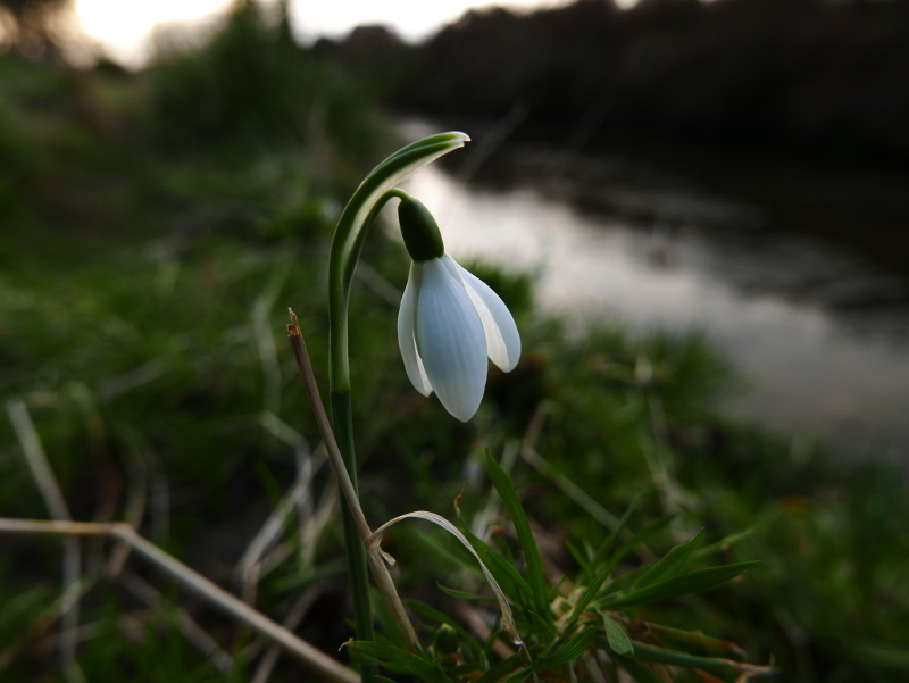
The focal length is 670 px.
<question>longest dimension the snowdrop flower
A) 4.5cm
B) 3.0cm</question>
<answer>B</answer>
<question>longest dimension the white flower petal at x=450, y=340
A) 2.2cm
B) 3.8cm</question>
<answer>A</answer>
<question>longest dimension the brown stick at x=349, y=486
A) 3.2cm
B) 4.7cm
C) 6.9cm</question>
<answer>B</answer>
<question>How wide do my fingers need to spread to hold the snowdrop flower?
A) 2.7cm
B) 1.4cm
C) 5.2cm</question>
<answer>B</answer>
